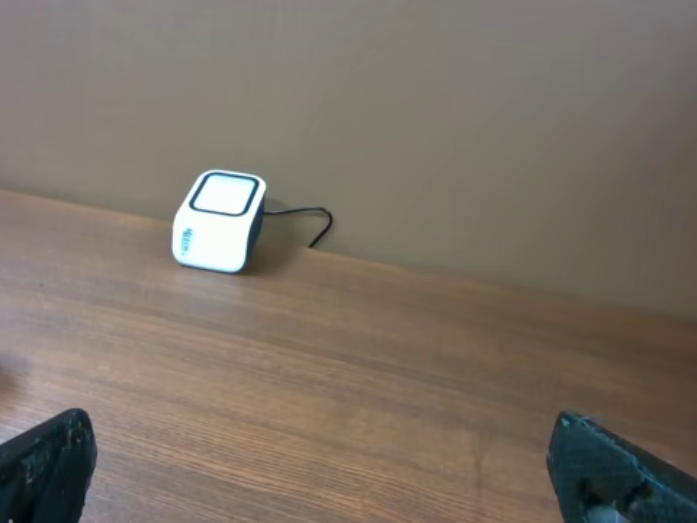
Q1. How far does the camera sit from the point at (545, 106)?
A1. I'd say 55.2 cm.

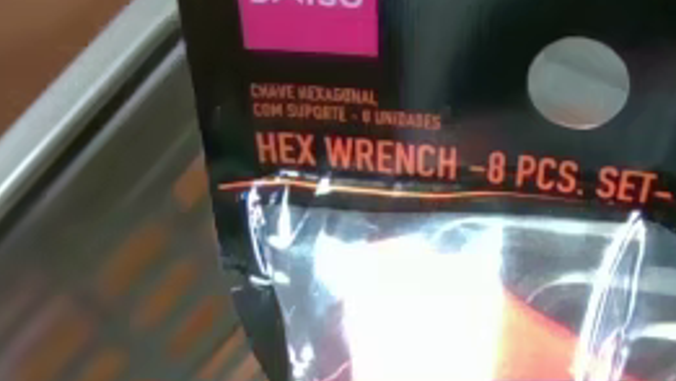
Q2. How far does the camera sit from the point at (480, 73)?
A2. I'd say 9.7 cm.

